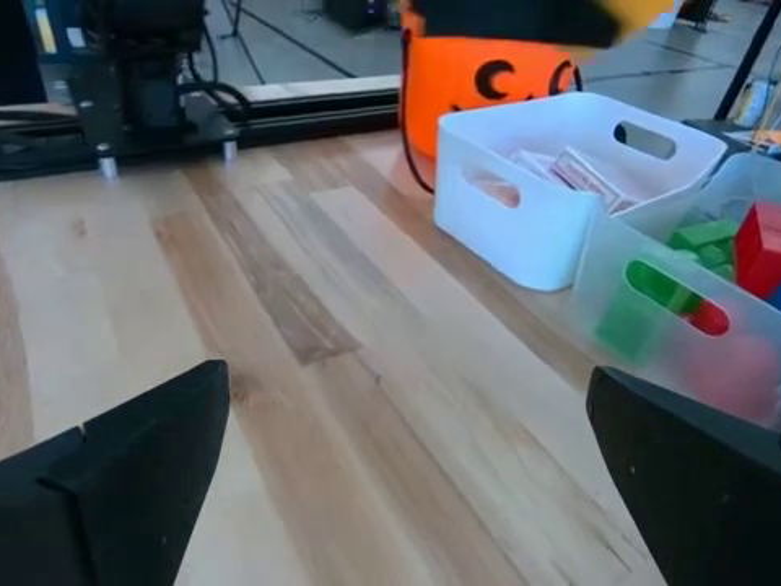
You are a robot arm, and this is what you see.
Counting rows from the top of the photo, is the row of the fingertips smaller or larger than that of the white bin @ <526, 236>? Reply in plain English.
The row number is larger for the fingertips.
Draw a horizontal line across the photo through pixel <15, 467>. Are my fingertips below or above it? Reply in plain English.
In the photo, the fingertips are above pixel <15, 467>.
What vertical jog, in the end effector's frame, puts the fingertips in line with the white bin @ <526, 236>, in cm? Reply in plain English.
Shift 3.2 centimetres down.
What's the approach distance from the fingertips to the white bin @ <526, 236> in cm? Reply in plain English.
Estimated 24.8 centimetres.
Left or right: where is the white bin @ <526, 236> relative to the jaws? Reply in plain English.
It's right for the white bin @ <526, 236>.
